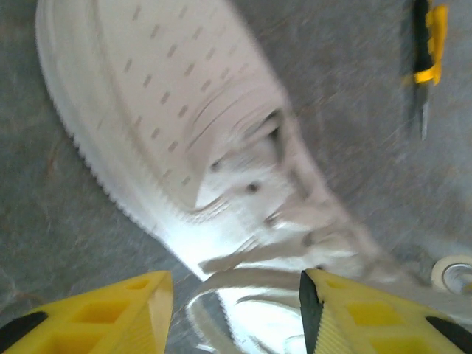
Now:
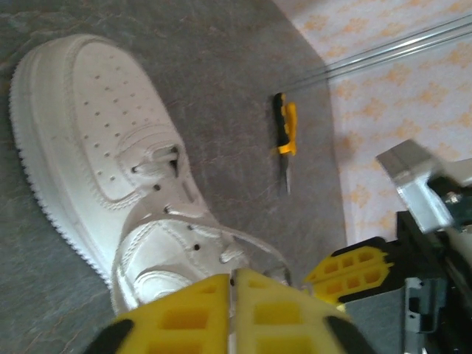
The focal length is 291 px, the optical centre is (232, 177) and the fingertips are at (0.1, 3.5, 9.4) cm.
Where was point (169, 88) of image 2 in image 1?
[274, 1]
